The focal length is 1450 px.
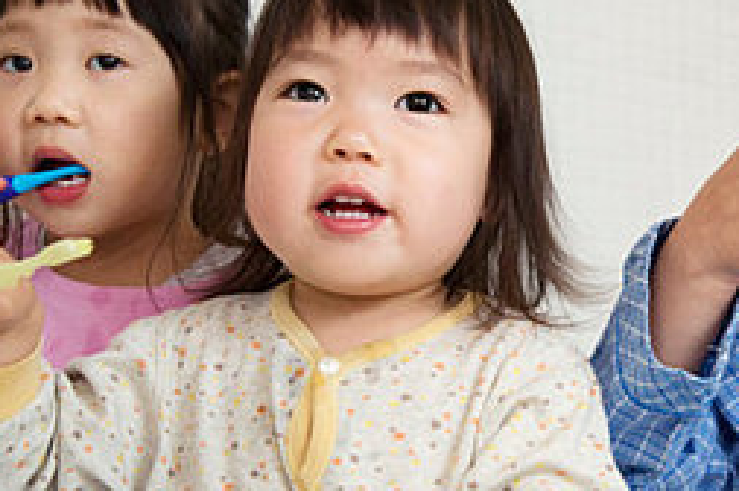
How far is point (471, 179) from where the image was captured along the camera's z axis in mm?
683

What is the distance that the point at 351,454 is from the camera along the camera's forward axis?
631mm

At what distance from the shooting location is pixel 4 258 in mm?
590

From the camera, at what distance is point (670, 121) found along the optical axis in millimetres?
1319

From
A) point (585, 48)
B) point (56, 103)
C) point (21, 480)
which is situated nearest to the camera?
point (21, 480)

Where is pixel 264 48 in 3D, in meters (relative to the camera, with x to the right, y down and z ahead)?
(-0.05, -0.09, 0.72)

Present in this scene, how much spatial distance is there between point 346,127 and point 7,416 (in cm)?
19

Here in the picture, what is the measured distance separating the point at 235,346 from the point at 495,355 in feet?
0.42

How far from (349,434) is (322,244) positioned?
87mm

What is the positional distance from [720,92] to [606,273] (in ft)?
0.82

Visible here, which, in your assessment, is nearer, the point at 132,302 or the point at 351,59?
the point at 351,59

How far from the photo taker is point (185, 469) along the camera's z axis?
2.20 ft

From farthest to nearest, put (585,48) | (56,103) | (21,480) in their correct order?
(585,48), (56,103), (21,480)

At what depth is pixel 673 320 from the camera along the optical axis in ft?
2.35

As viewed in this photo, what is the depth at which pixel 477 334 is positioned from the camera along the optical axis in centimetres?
68

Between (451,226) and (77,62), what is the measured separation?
235mm

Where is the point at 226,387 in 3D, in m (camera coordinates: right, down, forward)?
(-0.07, 0.07, 0.69)

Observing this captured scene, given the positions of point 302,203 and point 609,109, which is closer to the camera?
point 302,203

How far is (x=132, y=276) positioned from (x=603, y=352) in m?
0.27

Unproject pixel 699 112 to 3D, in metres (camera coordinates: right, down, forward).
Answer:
(0.31, -0.13, 1.35)

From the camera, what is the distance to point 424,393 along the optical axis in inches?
25.4

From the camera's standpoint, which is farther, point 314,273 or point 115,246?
point 115,246

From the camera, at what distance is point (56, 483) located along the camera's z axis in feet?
2.18
